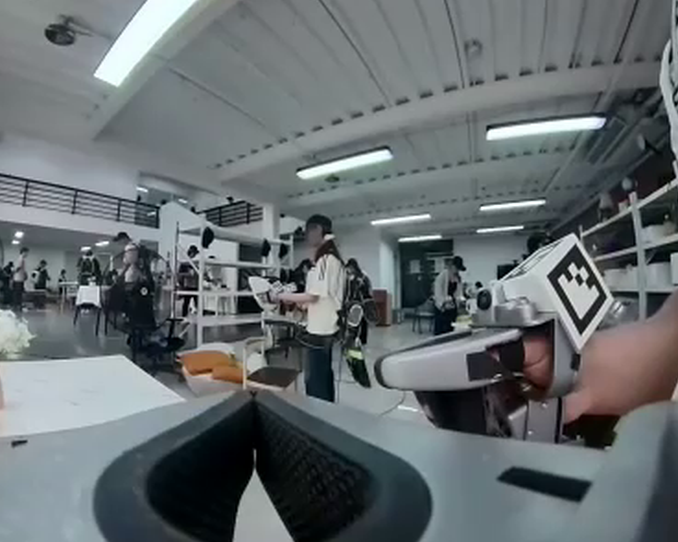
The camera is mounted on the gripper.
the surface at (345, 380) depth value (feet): 10.9
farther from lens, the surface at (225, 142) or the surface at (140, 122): surface at (225, 142)
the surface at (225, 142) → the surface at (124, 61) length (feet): 6.4
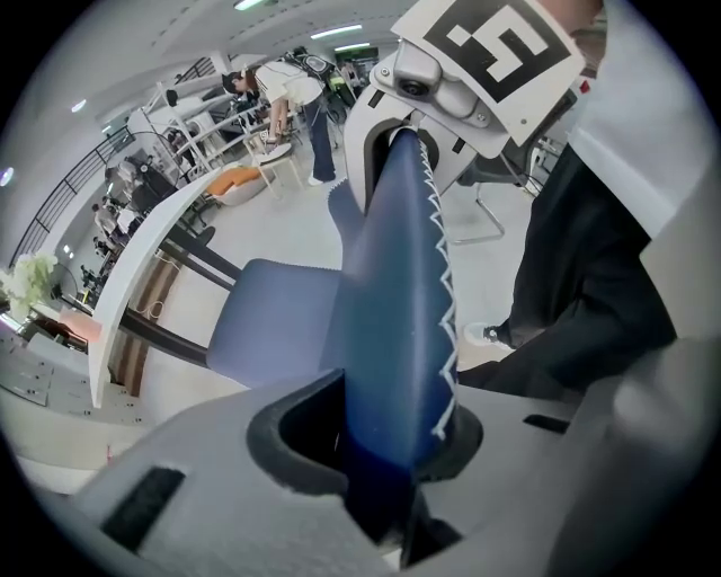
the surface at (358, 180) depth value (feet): 0.5
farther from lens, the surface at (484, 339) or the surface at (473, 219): surface at (473, 219)
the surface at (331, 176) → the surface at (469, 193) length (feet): 4.5
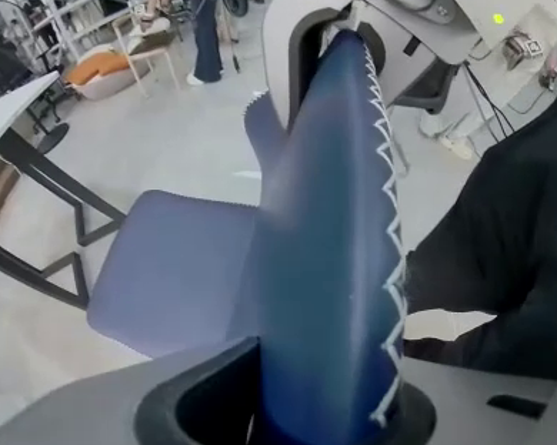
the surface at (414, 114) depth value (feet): 4.9
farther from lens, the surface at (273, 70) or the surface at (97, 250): surface at (97, 250)
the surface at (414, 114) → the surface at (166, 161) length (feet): 6.2
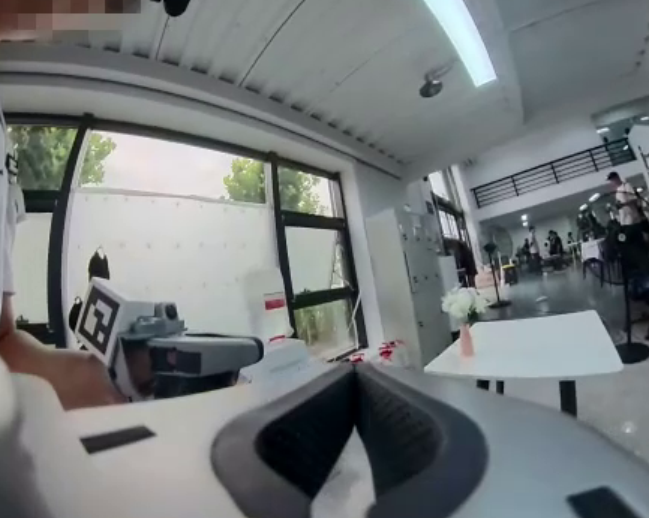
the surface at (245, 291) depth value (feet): 4.6
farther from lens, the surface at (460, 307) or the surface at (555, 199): surface at (555, 199)
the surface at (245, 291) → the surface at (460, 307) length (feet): 3.9
